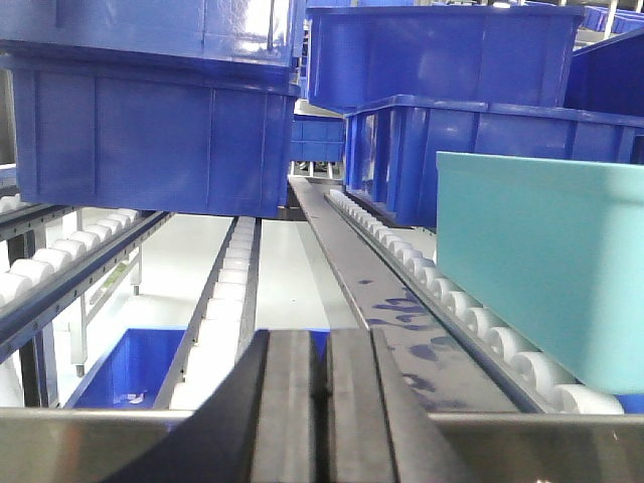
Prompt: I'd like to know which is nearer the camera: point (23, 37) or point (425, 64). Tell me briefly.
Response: In the depth comparison of point (23, 37) and point (425, 64), the closer one is point (23, 37).

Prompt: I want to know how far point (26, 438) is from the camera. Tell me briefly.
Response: The camera sees point (26, 438) at a depth of 18.2 centimetres.

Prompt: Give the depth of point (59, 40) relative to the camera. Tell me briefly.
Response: Measured from the camera, point (59, 40) is 51.3 centimetres away.

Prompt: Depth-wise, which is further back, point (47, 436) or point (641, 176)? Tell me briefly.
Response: As for point (47, 436) and point (641, 176), the farther away is point (641, 176).

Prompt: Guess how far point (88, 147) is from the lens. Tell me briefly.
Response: Along the camera's viewing axis, point (88, 147) is 60.2 centimetres out.

